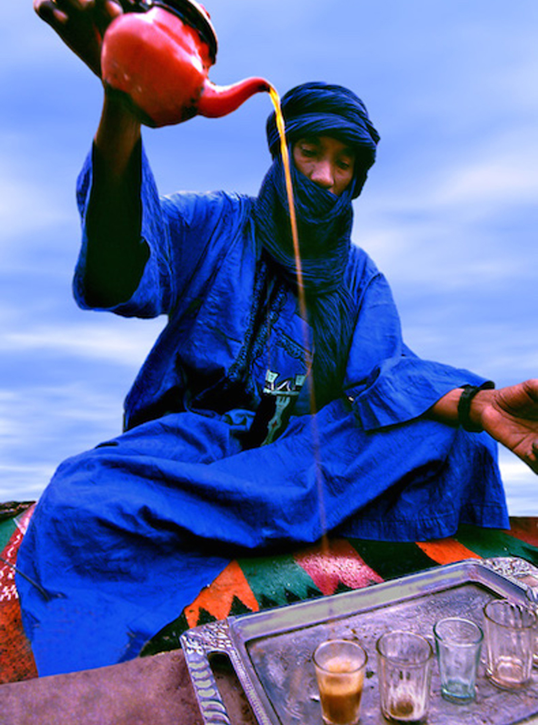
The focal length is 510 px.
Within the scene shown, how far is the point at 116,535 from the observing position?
120 cm

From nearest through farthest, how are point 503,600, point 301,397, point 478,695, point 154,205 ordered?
point 478,695 → point 503,600 → point 154,205 → point 301,397

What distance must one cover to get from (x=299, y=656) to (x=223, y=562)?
0.49m

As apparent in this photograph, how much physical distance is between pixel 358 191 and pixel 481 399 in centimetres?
99

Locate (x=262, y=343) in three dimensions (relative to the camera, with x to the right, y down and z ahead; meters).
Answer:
(-0.02, -0.06, 1.72)

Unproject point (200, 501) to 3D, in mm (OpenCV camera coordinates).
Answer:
(-180, 363, 1326)

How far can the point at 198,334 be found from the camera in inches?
66.2

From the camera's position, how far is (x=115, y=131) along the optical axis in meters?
1.10

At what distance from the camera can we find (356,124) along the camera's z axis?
1801mm

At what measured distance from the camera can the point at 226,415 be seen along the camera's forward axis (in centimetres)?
162

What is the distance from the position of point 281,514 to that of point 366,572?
27 centimetres

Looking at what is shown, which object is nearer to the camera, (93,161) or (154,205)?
(93,161)

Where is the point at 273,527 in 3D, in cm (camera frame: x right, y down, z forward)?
(1, 44, 135)

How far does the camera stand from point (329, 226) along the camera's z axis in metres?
1.84

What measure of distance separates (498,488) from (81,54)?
63.2 inches

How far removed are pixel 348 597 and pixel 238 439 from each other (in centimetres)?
68

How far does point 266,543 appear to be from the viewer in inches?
53.2

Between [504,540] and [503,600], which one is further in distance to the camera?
[504,540]

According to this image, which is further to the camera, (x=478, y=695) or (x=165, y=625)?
(x=165, y=625)

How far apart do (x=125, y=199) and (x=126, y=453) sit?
0.65m

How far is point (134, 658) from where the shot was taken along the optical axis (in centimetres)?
101

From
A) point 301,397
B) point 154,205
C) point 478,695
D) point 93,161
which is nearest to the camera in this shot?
point 478,695

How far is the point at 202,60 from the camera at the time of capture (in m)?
0.97
